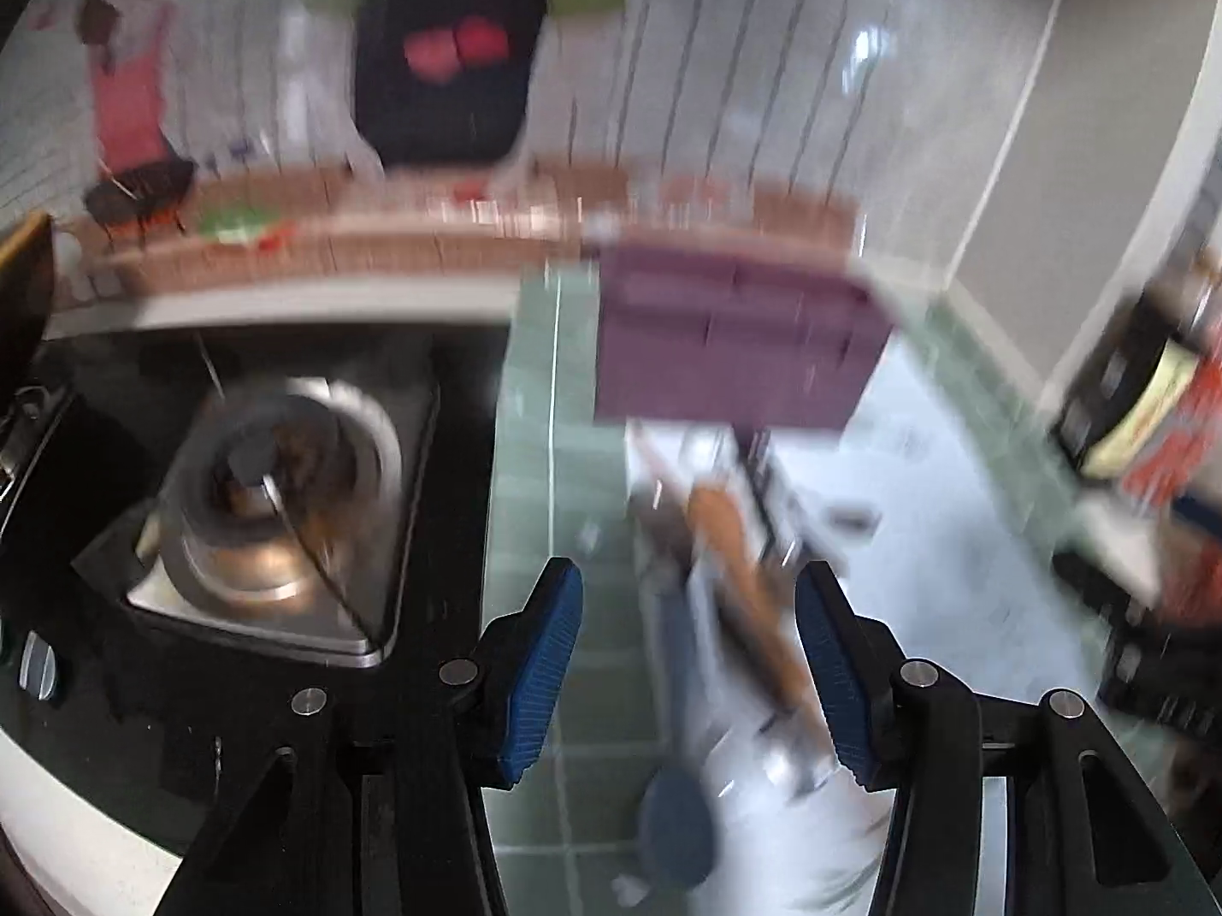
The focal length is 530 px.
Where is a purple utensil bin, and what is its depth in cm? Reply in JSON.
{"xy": [700, 337], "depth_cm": 30.3}
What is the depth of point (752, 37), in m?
0.338
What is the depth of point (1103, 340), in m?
0.364
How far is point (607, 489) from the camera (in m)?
0.314
